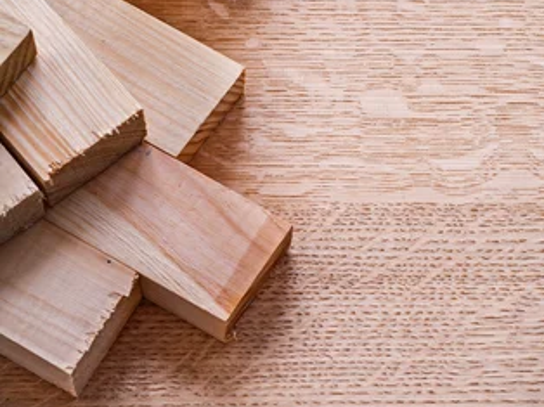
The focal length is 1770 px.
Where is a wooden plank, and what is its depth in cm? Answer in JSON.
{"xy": [179, 236], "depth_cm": 63.7}
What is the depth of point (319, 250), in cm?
67.1
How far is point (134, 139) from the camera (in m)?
0.636
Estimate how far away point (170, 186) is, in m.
0.642
